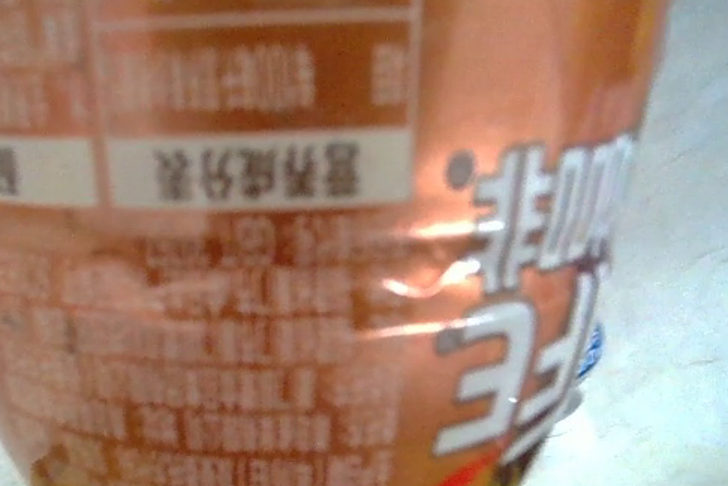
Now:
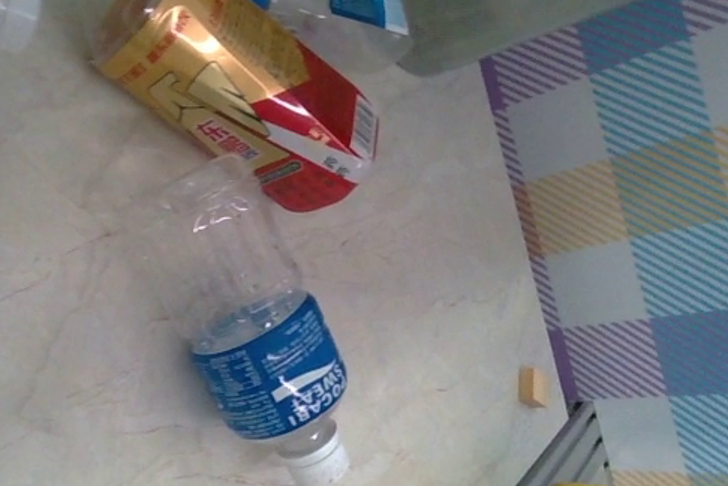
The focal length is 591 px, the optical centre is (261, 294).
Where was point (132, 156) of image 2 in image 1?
hidden
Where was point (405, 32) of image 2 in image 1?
out of view
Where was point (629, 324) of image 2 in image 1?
out of view
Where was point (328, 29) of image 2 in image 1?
out of view
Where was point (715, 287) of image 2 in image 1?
out of view
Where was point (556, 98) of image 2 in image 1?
out of view
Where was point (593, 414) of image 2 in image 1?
out of view
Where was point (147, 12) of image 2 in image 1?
out of view
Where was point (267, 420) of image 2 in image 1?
hidden
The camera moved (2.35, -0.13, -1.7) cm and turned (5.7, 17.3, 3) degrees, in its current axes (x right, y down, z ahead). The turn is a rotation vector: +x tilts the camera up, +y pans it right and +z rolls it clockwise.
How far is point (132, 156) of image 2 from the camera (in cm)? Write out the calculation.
In image 1: hidden, so can't triangulate
Estimated depth ≈ 28.4 cm
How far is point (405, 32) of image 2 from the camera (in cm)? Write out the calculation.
In image 1: out of view, so can't triangulate
Estimated depth ≈ 38.6 cm
